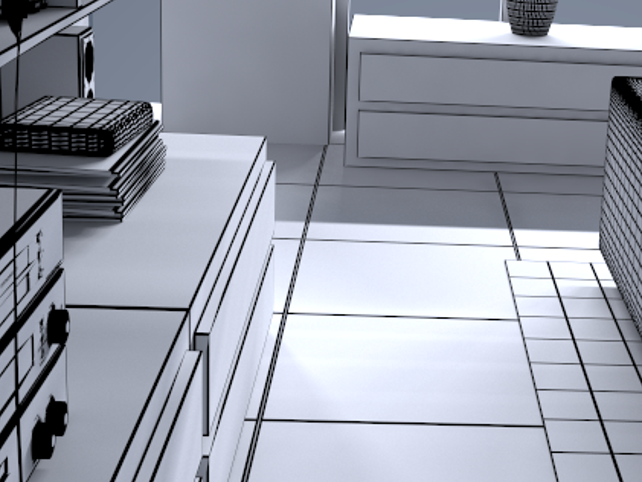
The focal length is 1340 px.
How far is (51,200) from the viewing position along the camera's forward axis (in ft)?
4.92

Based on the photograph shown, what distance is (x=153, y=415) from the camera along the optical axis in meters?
1.71

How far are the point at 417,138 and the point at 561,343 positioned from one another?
64.5 inches

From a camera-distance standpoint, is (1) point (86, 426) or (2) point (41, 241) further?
(1) point (86, 426)

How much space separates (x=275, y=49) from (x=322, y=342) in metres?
2.01

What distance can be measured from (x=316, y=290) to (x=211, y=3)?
1752 millimetres

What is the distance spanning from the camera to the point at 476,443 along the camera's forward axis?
259cm

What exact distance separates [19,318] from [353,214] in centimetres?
274

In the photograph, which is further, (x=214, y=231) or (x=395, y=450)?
(x=395, y=450)

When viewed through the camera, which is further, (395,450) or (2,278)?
(395,450)

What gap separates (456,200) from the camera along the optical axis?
4.27 metres

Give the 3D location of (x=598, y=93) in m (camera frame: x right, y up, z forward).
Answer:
(0.95, 0.50, 4.51)

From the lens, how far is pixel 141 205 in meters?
2.50

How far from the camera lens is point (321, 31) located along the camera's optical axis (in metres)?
4.84

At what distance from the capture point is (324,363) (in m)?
2.97

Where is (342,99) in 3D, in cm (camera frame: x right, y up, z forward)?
(8, 54, 518)

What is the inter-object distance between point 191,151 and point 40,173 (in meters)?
0.60

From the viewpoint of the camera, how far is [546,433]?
8.61 feet

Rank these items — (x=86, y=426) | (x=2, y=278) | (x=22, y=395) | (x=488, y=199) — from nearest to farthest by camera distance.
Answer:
(x=2, y=278) → (x=22, y=395) → (x=86, y=426) → (x=488, y=199)

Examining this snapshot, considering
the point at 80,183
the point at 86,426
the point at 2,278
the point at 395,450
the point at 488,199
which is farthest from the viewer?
the point at 488,199

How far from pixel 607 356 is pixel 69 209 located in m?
1.29

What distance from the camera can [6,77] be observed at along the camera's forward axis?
115 inches

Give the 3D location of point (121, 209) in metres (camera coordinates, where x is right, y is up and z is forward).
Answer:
(-0.34, 0.06, 2.41)
